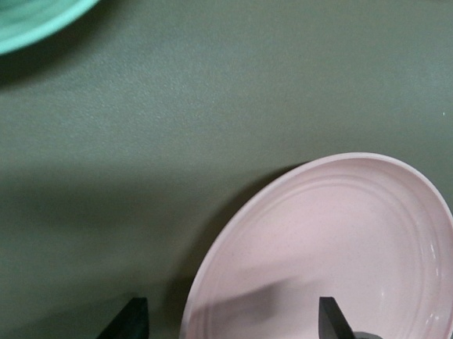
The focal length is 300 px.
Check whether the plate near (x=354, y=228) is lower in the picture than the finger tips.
no
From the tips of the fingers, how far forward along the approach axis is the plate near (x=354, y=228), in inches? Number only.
1.5
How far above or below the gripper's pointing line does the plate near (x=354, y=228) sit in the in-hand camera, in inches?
up: 1.3
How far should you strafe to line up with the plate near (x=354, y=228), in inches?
right: 3.0
